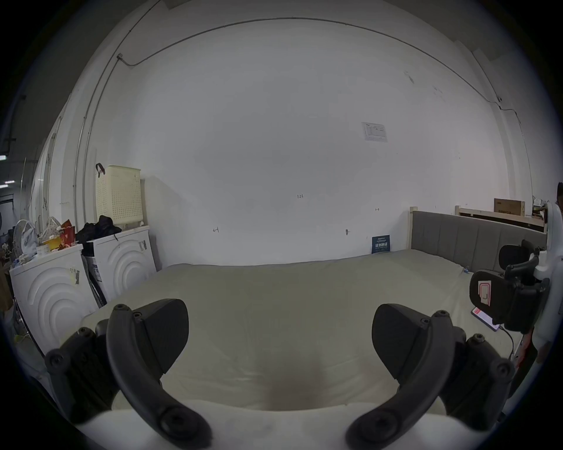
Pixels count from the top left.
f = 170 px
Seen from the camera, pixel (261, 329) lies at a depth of 494 mm.
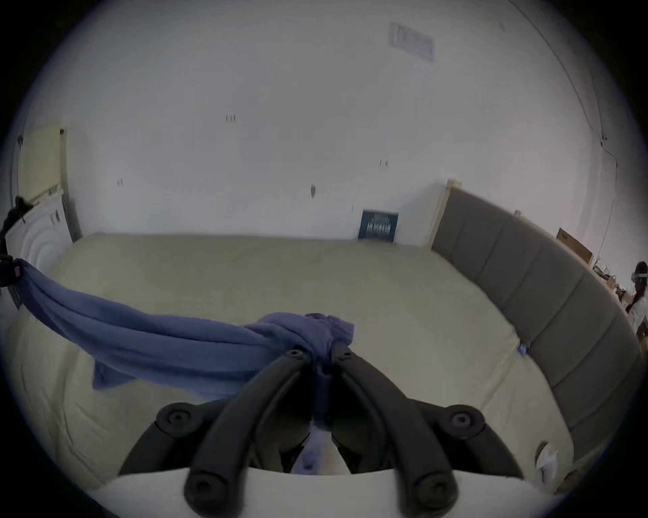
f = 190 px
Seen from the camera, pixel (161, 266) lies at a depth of 517 mm.
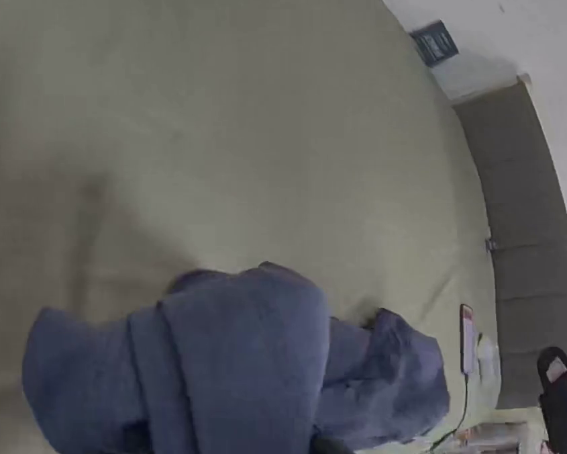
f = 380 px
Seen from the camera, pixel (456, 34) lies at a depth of 1151 mm.
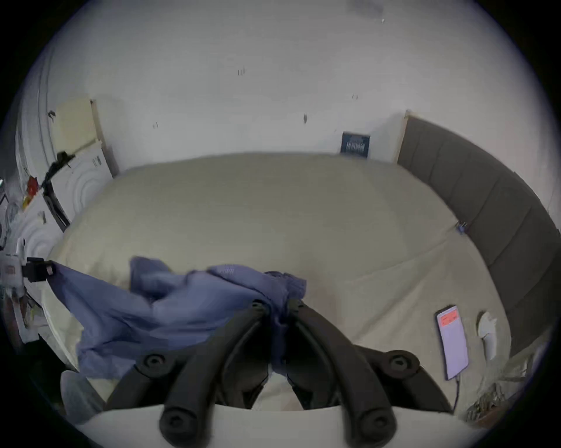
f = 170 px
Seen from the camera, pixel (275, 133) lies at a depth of 861 mm.
